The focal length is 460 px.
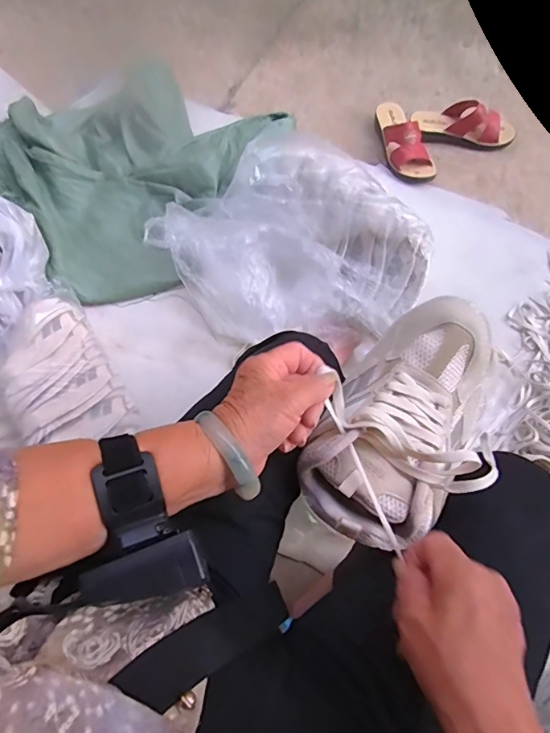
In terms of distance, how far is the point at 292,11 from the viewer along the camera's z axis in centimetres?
129.4

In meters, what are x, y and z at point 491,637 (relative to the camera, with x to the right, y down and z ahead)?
(0.111, 0.139, 0.238)

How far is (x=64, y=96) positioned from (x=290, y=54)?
659mm

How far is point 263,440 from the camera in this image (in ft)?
0.994

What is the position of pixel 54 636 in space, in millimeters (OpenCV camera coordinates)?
(-126, 155, 265)

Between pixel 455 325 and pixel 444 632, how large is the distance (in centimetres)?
22.8

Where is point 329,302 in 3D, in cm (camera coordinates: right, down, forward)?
(8.9, -10.5, 76.0)

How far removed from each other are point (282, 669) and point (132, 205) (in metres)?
0.972

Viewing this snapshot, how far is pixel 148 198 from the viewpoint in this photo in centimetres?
101.3

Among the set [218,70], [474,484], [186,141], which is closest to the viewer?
[474,484]

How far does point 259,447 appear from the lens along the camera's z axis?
0.304 m

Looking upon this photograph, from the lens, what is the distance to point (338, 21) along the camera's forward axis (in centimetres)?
128.1

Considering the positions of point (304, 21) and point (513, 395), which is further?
point (304, 21)

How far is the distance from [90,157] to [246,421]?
1.011 meters

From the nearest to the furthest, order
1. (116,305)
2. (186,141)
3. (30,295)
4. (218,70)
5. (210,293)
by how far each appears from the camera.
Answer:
(210,293)
(30,295)
(116,305)
(186,141)
(218,70)

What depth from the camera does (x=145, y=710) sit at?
203 millimetres

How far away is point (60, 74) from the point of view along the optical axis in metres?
1.317

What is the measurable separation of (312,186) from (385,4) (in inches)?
34.72

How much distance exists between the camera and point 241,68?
3.904 ft

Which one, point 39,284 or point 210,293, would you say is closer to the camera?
point 210,293

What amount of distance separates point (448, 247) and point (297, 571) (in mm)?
678

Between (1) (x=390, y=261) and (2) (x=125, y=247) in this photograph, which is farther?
(2) (x=125, y=247)

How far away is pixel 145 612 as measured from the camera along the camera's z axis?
297 mm
